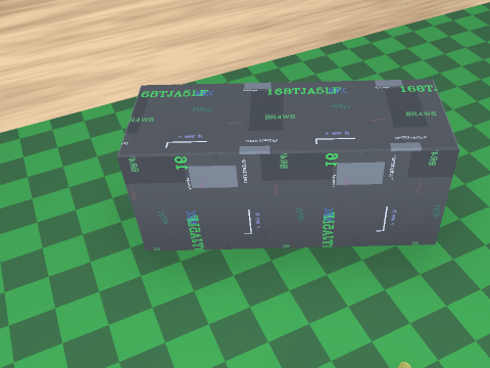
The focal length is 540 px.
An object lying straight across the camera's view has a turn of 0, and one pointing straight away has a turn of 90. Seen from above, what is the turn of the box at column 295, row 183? Around 3°
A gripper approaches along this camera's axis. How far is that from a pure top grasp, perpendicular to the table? Around 47°
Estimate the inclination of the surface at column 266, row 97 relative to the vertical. Around 90°
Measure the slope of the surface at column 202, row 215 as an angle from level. Around 90°
